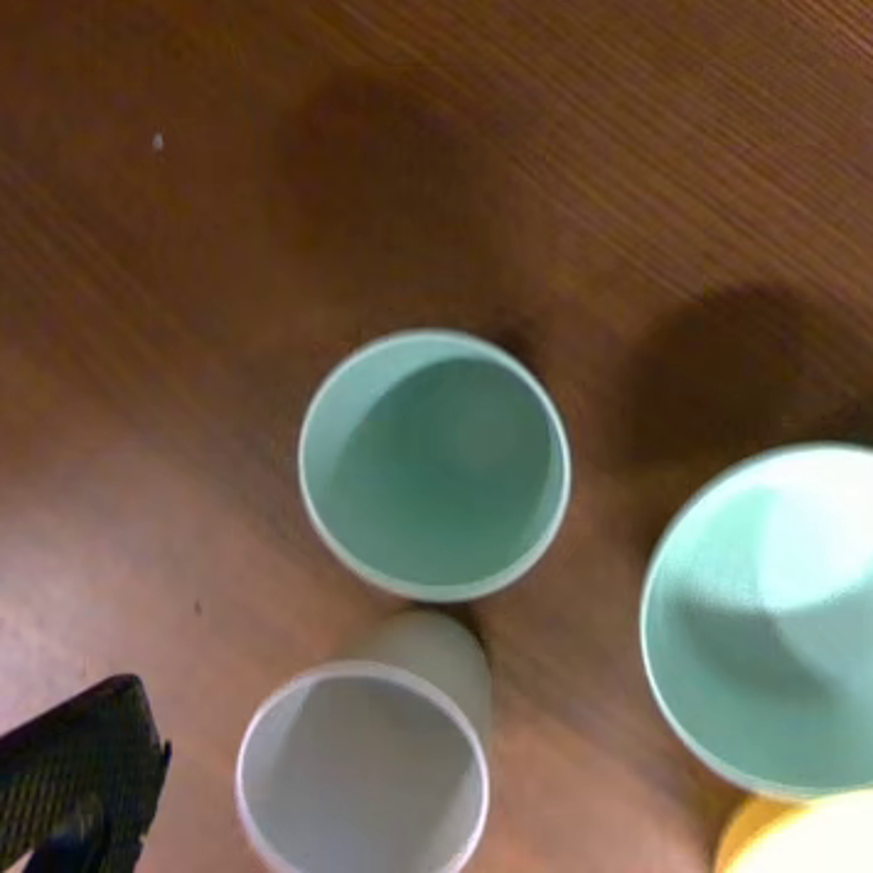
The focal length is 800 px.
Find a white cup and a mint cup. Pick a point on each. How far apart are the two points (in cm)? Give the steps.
White cup: at (362, 778), depth ≈ 28.5 cm
Mint cup: at (434, 438), depth ≈ 31.2 cm
Offset in the image plane ≈ 12.3 cm
Depth offset = 31.2 − 28.5 = 2.7 cm
Total distance = √(offset in the image plane² + depth offset²) = √(12.3² + 2.7²) = 12.6 cm
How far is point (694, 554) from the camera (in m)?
0.306
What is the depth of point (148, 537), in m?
0.327
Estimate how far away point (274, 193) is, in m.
0.312
